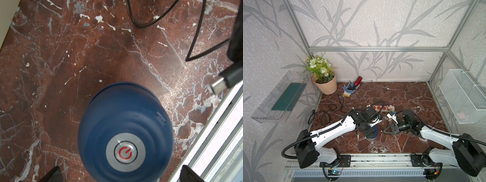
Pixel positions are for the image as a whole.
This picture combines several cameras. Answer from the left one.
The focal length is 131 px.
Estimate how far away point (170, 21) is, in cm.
18.7
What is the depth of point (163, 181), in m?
0.23
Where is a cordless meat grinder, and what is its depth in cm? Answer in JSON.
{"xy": [125, 136], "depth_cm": 9.5}
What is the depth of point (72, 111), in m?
0.21
